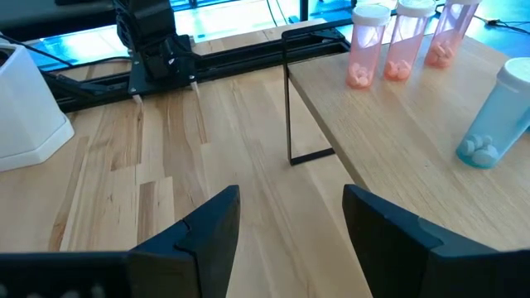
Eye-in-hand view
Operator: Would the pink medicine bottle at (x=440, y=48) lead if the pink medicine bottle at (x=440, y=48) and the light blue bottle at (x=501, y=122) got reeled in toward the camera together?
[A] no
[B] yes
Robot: A
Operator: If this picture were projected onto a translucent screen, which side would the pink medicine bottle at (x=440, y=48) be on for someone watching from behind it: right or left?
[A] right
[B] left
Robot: B
